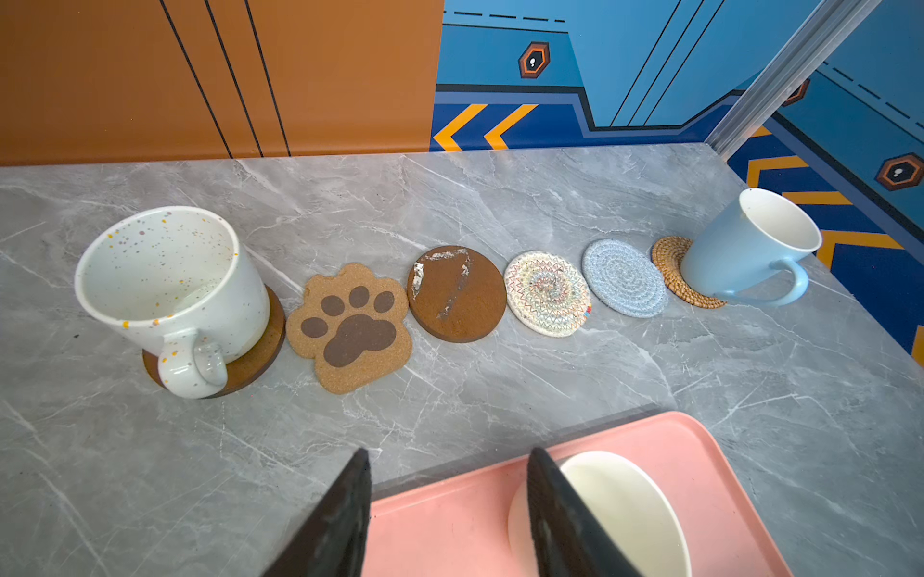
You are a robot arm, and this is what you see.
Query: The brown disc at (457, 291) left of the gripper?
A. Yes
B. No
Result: B
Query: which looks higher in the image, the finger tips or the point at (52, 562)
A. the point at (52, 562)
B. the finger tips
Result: B
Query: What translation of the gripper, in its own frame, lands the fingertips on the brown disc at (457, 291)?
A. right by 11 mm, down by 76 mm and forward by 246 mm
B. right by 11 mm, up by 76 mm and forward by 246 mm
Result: A
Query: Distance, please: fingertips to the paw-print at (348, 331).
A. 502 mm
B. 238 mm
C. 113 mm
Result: B
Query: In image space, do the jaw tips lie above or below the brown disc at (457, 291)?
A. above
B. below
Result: B
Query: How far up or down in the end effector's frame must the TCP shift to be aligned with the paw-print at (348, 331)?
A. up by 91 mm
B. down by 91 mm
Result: B
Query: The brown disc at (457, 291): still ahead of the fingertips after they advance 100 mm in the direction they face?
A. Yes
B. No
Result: A
